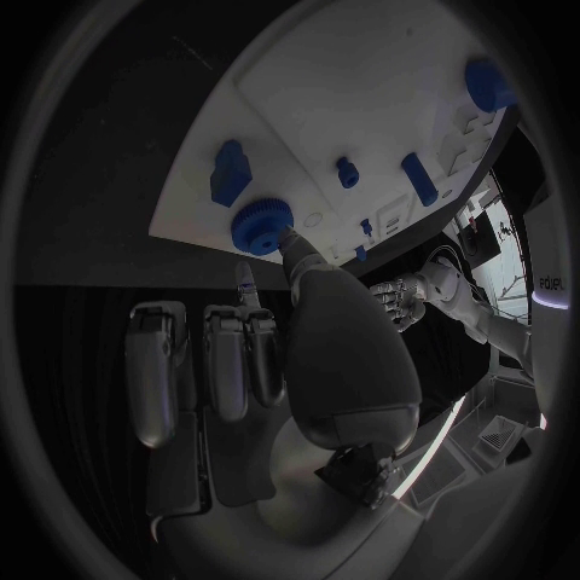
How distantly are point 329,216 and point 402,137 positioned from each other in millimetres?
110

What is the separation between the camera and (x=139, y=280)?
15.6 centimetres

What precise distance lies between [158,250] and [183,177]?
3.37 inches

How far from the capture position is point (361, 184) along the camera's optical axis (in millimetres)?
124

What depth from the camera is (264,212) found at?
126 millimetres

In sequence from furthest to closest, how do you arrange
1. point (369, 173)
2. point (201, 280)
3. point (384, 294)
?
point (384, 294)
point (201, 280)
point (369, 173)

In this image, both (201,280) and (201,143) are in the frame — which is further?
(201,280)

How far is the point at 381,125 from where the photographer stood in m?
0.07

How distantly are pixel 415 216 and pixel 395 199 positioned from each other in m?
0.12

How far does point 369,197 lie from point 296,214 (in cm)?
7.8

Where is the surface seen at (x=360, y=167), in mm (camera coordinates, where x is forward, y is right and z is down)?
(105, 58, -76)

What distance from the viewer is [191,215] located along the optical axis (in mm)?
112

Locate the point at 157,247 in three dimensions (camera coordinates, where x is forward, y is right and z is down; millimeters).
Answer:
(128, -126, -33)

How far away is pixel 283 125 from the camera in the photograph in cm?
6.5

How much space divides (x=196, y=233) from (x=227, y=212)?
35 mm

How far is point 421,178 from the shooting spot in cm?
9.5

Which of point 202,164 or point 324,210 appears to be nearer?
point 202,164

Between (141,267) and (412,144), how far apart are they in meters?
0.28

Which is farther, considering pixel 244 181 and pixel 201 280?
pixel 201 280

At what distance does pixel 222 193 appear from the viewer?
0.08 meters

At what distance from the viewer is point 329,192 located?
12.4cm

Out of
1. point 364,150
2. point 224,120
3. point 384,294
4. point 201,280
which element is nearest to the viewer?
point 224,120

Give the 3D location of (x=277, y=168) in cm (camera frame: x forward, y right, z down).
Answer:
(10.5, -0.6, -7.0)
